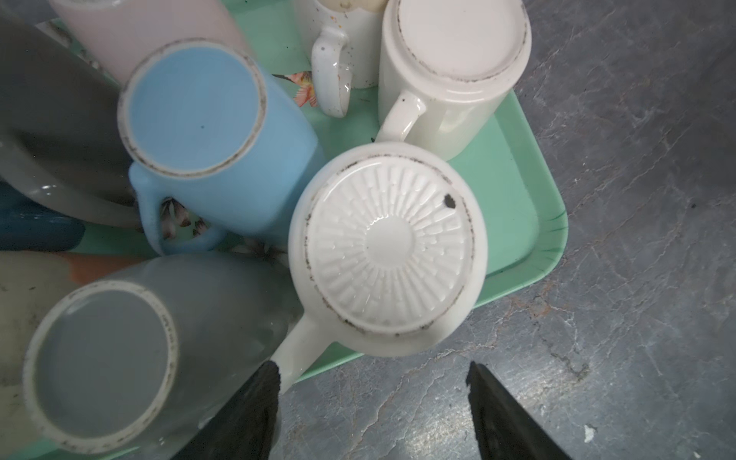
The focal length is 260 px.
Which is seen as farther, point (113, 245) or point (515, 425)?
point (113, 245)

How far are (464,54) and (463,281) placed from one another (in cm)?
10.7

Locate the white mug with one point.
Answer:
(388, 249)

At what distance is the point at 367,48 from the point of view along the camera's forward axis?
0.179 meters

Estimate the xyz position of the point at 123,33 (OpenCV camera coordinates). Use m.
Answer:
(-0.118, -0.085, 0.119)

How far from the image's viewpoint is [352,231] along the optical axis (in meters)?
0.109

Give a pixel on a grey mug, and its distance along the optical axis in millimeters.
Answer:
(99, 365), 86 millimeters

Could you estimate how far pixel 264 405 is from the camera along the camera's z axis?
3.28 inches

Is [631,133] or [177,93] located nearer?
[177,93]

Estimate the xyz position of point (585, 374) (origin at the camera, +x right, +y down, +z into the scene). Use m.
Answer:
(0.156, 0.103, 0.192)

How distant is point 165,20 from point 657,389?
38.1 cm

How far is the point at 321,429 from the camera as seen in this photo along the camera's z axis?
0.182 m

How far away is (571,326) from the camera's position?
0.196 meters

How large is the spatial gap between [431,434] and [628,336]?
16.6cm

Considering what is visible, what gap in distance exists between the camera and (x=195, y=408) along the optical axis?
0.099 meters

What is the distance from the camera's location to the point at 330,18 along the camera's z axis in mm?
157

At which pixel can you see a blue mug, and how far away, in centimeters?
(191, 107), 9.9 centimeters

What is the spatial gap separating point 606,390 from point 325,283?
0.751ft

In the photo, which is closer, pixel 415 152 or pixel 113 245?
pixel 415 152

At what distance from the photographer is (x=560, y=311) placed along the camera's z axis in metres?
0.198
